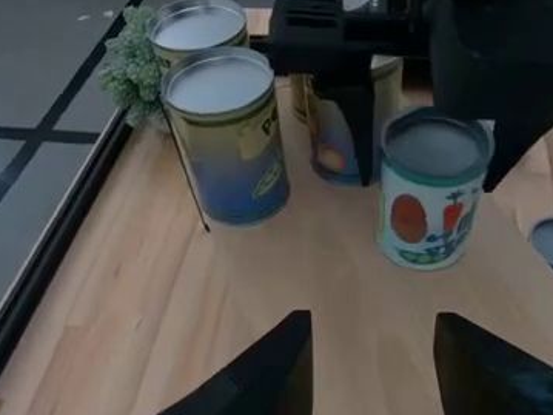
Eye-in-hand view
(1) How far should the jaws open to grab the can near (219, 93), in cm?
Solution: roughly 5.9 centimeters
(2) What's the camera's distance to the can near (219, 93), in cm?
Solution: The depth is 29.1 centimeters.
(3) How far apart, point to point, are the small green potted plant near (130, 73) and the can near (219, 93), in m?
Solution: About 0.317 meters.
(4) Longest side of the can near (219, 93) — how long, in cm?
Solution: Probably 11.5 centimeters.
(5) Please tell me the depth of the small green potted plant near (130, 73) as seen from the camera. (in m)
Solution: About 0.545 meters from the camera.
